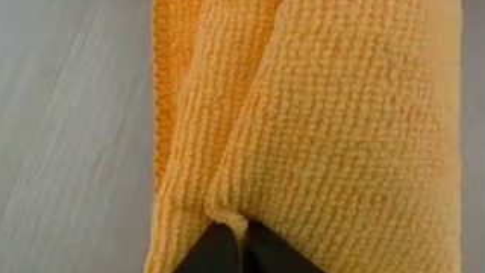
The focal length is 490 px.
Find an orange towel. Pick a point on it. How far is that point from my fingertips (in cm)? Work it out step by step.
Where the fingertips would meet: at (239, 251), depth ~ 11.0 cm
Orange towel: at (308, 15), depth ~ 9.6 cm
Forward = object depth - fingertip depth = 9.6 - 11.0 = -1.4 cm
Right of the fingertips ~ 1.2 cm
Down from the fingertips ~ -4.8 cm
Total distance = sqrt(forward**2 + right**2 + down**2) = sqrt((-1.4)**2 + 1.2**2 + (-4.8)**2) = 5.1 cm
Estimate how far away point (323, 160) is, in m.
0.096
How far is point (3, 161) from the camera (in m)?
0.122
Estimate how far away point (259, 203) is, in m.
0.100
